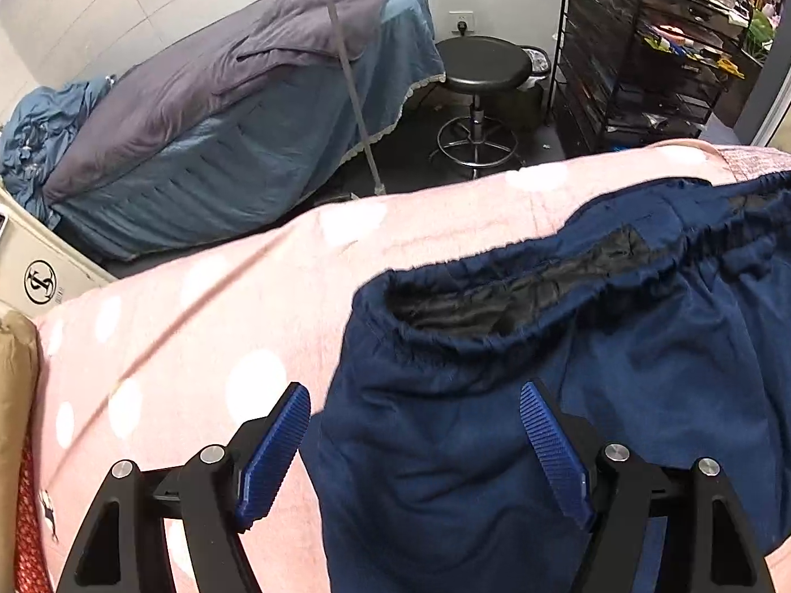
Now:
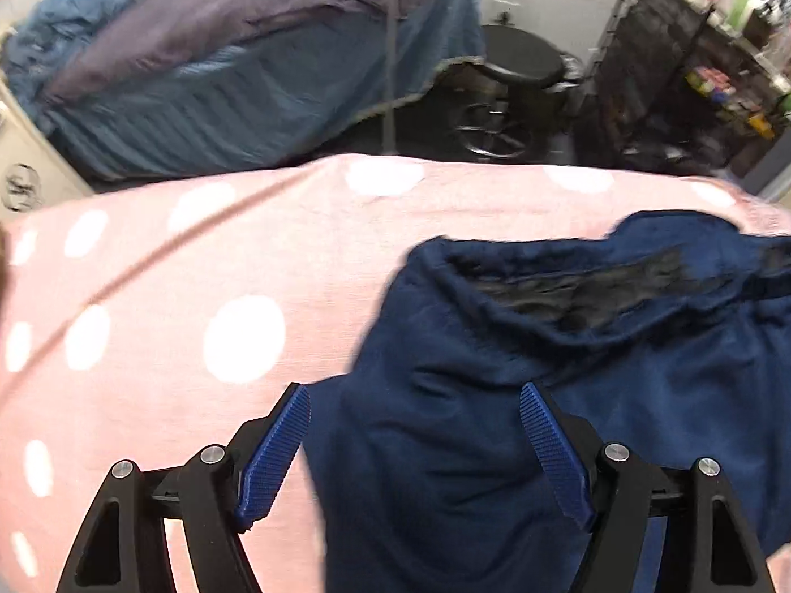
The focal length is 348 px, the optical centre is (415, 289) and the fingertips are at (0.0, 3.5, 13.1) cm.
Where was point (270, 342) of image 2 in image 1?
[276, 388]
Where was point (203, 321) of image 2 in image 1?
[220, 379]
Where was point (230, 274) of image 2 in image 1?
[235, 335]
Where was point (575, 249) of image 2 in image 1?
[522, 252]
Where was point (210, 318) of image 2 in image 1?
[226, 376]
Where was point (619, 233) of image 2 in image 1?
[572, 224]
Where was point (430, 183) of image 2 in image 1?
[393, 219]
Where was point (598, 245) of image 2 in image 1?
[548, 241]
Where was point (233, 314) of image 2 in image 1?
[244, 368]
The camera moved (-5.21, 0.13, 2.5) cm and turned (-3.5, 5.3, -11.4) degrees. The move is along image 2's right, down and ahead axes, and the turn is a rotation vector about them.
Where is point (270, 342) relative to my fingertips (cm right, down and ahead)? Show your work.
Same point in image 1: (276, 388)
Lens distortion: too large to triangulate
Estimated depth ~ 25.6 cm
Right of the camera ~ -11.5 cm
Down from the camera ~ 4.2 cm
Offset = (right, down, depth) - fingertips = (-11.5, 4.2, 25.6) - (0.0, 3.5, 13.1) = (-11.5, 0.7, 12.5) cm
Would closing now pinch that exact spot? no
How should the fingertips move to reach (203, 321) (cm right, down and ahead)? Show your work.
Same point in image 1: (220, 379)
Lens distortion: too large to triangulate
Estimated depth ~ 26.0 cm
Right of the camera ~ -18.4 cm
Down from the camera ~ 2.8 cm
Offset = (right, down, depth) - fingertips = (-18.4, 2.8, 26.0) - (0.0, 3.5, 13.1) = (-18.4, -0.7, 12.9) cm
Would closing now pinch that exact spot? no
